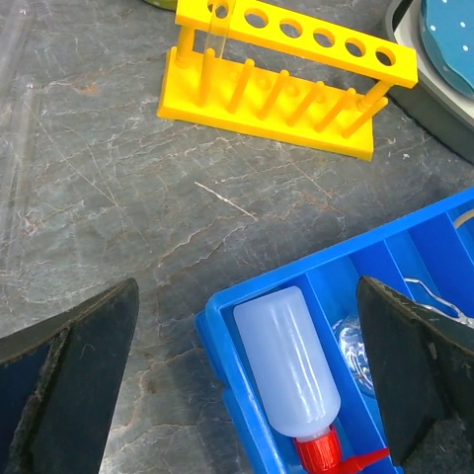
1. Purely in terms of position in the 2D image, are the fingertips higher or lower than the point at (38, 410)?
higher
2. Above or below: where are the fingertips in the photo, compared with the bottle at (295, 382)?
above
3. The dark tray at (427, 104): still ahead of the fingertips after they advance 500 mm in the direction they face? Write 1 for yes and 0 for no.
0
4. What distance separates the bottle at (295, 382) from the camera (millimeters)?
286
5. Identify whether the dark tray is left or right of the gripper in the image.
right
